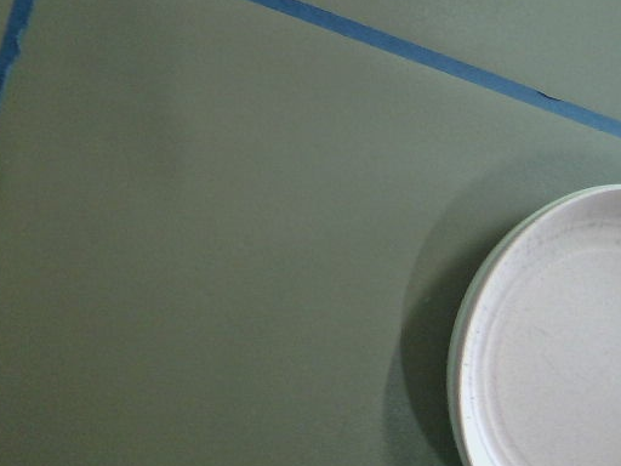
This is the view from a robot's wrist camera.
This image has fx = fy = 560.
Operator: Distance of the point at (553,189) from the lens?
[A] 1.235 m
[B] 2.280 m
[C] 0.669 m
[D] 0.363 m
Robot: [D]
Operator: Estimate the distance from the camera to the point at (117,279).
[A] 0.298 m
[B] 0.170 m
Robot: [A]
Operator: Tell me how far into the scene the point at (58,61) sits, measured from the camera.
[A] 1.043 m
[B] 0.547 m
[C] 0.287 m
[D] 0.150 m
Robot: [C]
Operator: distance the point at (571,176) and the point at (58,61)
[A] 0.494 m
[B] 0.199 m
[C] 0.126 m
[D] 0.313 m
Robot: [D]
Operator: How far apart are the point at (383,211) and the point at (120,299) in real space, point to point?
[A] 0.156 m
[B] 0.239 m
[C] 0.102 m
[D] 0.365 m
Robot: [A]
